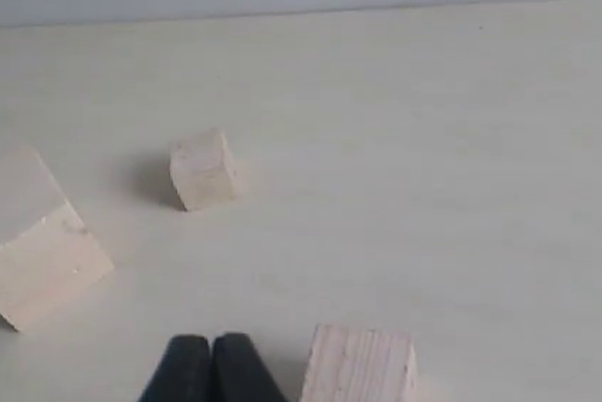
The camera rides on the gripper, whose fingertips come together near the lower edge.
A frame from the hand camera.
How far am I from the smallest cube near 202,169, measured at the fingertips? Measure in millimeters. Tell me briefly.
The fingertips are 372 mm from the smallest cube near 202,169.
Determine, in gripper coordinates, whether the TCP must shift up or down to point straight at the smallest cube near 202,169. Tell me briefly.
It's down.
